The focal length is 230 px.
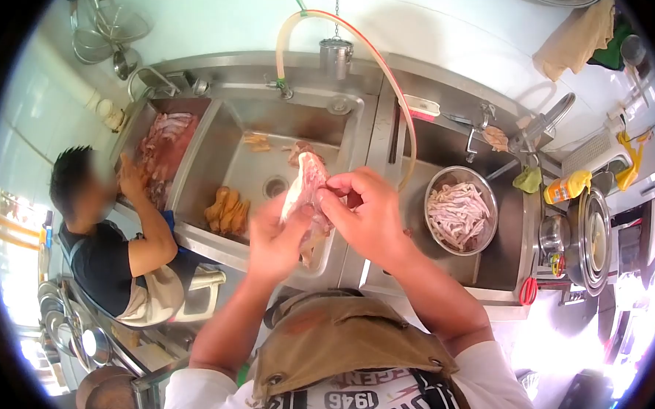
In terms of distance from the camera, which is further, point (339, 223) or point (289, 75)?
point (289, 75)

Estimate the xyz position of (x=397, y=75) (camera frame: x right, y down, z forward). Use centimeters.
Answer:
(26.2, -49.2, 73.1)

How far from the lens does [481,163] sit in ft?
2.761

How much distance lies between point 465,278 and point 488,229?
24.5 centimetres

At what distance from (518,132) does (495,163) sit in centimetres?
25.4

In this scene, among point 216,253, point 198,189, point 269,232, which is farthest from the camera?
point 198,189

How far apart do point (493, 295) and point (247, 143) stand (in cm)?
116.2

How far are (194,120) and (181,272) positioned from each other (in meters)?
0.752

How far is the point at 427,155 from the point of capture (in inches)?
35.44

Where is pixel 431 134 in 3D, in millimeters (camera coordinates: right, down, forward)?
(435, -294, 853)

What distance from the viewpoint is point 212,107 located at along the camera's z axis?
0.756 metres

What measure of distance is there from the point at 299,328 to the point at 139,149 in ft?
3.996

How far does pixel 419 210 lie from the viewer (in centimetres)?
99.2

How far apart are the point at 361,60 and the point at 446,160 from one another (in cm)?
54.2

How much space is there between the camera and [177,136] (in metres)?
0.902

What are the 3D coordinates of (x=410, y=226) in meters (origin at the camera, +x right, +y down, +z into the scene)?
(0.375, 0.098, 0.973)

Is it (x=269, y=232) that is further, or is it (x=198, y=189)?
(x=198, y=189)

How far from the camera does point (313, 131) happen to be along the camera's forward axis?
92.9 cm

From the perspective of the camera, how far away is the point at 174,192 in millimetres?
666

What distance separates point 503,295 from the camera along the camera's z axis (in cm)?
54.1

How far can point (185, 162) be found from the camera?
0.695m

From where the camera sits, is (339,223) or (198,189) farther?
(198,189)

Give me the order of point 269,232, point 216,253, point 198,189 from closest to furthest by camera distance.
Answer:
1. point 269,232
2. point 216,253
3. point 198,189
